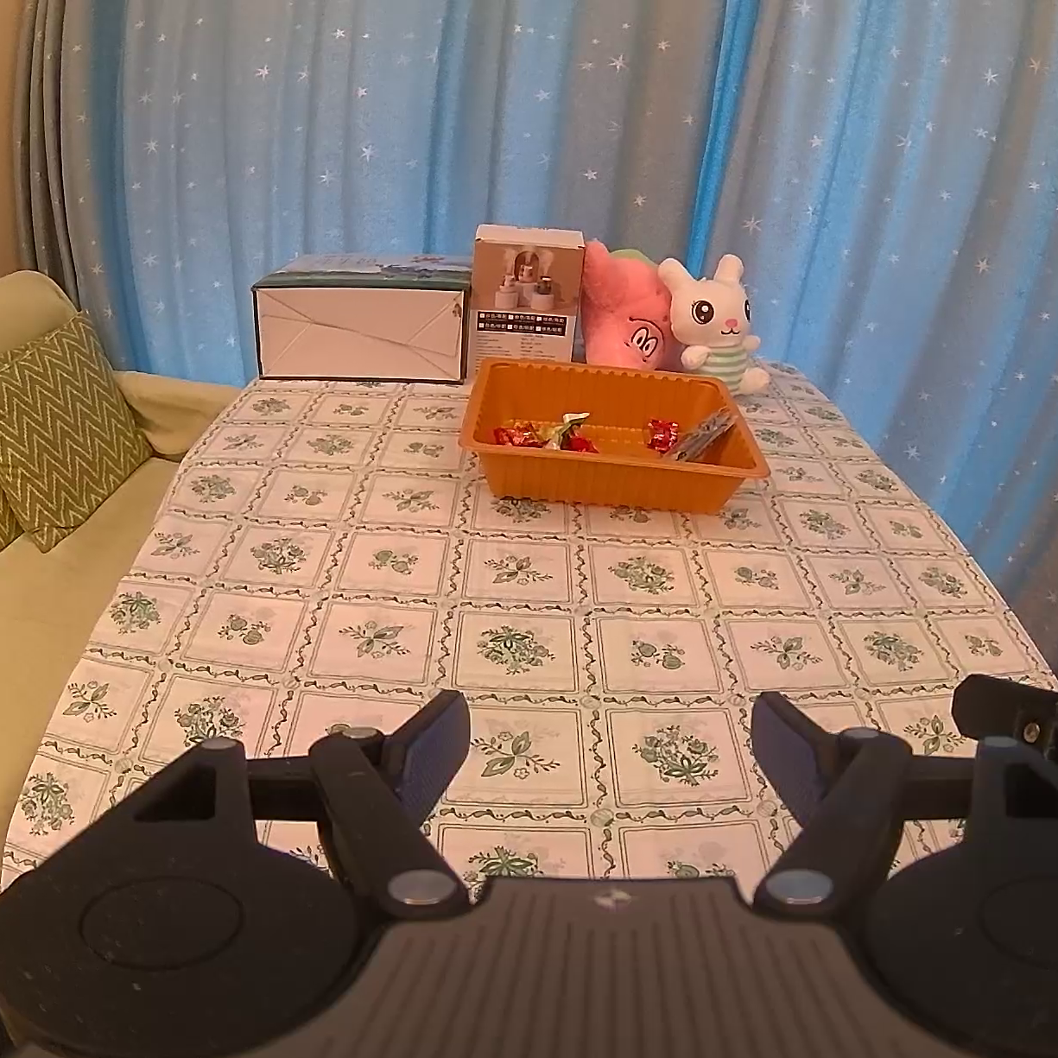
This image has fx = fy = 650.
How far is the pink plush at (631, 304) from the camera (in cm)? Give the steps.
True size: about 11.4 cm
Edges: (582, 304), (670, 304)
Apparent size = 670 - 582 = 88 px
Distance from the camera = focal length * true size / apparent size = 650 * 11.4 / 88 = 84.2 cm
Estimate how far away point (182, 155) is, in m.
0.92
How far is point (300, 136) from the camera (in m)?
0.89
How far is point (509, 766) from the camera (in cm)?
37.5
